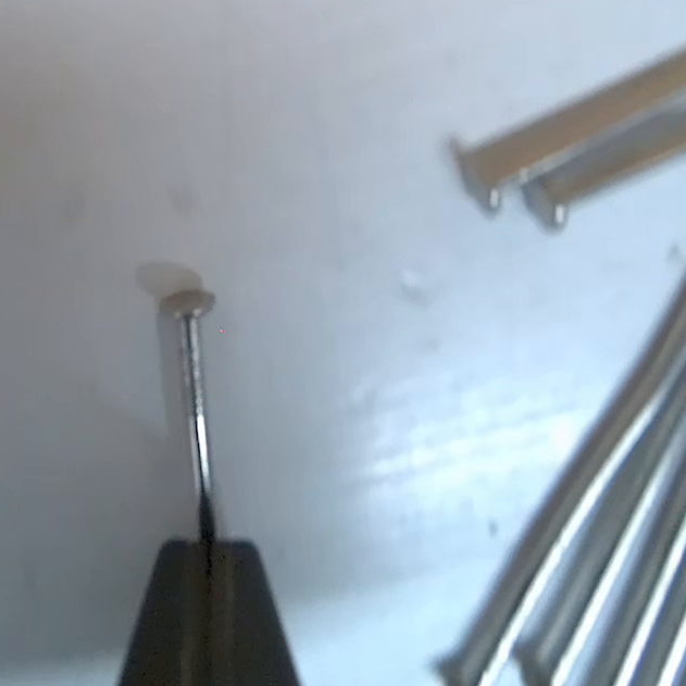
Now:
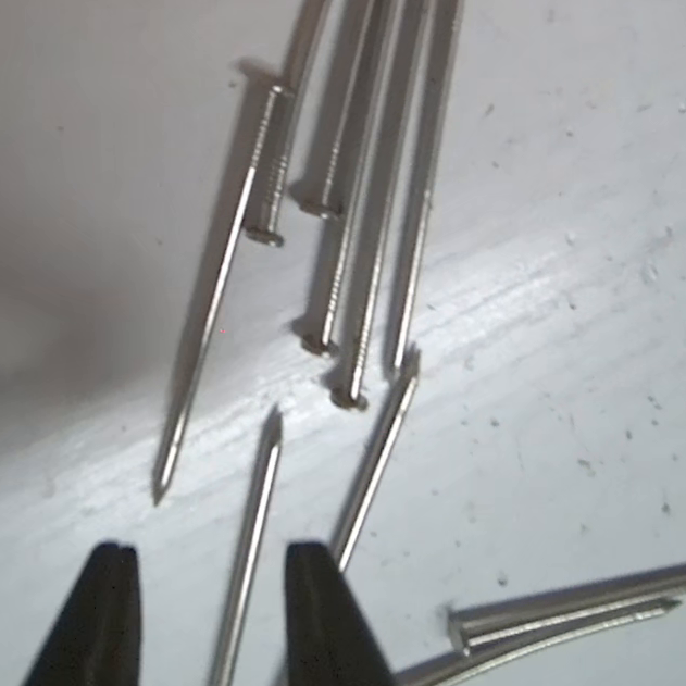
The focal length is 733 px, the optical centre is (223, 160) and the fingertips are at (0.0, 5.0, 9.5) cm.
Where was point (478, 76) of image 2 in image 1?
out of view
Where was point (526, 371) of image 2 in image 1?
out of view
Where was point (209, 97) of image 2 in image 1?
[458, 537]
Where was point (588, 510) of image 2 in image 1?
out of view
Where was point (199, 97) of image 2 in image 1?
[446, 536]
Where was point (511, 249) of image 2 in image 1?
out of view
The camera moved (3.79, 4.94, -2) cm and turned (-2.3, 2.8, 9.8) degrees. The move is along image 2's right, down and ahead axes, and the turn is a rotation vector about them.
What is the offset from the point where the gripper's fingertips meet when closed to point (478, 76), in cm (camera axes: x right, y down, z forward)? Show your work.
Match in image 1: out of view, so can't triangulate
Depth ~ 13.2 cm
Right of the camera = (x - centre x) * depth / focal length = (478 - 223) * 13.2 / 733 = 4.6 cm
Down from the camera = (y - centre y) * depth / focal length = (76 - 160) * 13.2 / 733 = -1.5 cm
Offset = (right, down, depth) - fingertips = (4.6, -1.5, 13.2) - (0.0, 5.0, 9.5) = (4.6, -6.5, 3.7) cm
Would closing now pinch that exact spot? no
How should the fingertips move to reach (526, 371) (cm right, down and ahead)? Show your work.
Match in image 1: out of view, so can't triangulate
Depth ~ 14.2 cm
Right of the camera ~ 5.9 cm
Down from the camera ~ 3.8 cm
Offset = (right, down, depth) - fingertips = (5.9, 3.8, 14.2) - (0.0, 5.0, 9.5) = (5.9, -1.2, 4.7) cm
Would closing now pinch that exact spot? no
